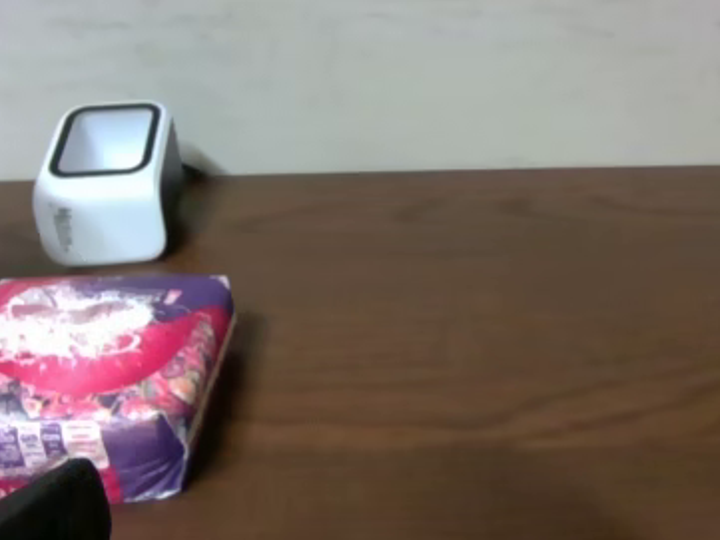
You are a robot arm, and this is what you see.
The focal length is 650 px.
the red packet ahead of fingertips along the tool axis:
0.158 m
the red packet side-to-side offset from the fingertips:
Left by 0.151 m
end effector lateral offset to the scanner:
Left by 0.220 m
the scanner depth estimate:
0.452 m
